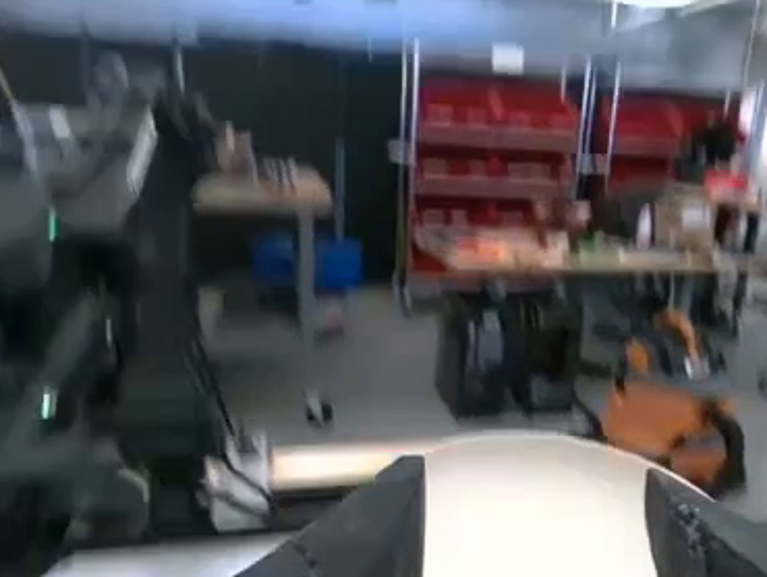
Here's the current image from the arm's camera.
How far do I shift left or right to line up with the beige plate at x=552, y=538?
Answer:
Right 0.040m.
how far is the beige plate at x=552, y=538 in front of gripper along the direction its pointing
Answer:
0.219m.
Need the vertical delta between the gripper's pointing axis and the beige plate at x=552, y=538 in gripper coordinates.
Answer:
Down 0.166m.
